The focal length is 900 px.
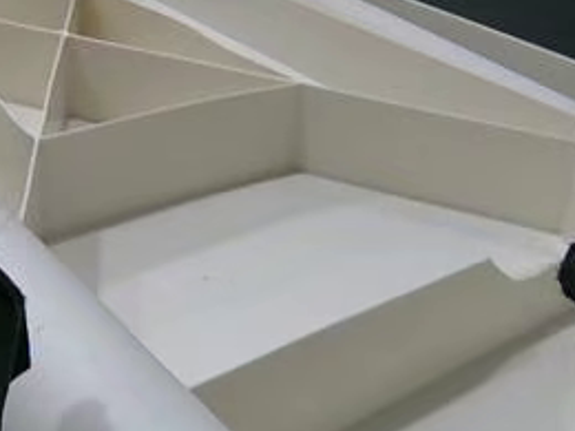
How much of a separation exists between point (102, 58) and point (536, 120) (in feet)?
0.555

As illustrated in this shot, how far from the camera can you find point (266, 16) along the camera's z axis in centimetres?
44.9

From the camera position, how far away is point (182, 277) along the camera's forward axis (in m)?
0.266

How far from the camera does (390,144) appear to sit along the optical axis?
327 mm

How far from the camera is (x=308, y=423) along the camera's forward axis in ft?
0.660

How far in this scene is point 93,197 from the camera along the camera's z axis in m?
0.286

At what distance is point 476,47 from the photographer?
1.315 feet

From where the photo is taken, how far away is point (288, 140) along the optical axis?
0.334 metres

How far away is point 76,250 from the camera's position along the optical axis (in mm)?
275

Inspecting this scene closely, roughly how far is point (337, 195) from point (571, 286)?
216 mm

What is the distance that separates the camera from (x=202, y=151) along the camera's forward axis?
313 millimetres

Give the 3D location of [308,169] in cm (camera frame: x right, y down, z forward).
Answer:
(0.8, -1.8, 33.9)

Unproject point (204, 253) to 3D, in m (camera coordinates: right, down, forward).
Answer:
(-0.026, 0.012, 0.280)

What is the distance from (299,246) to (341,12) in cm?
17.1

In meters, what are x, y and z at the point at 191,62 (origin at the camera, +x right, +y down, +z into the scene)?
(-0.037, -0.059, 0.342)
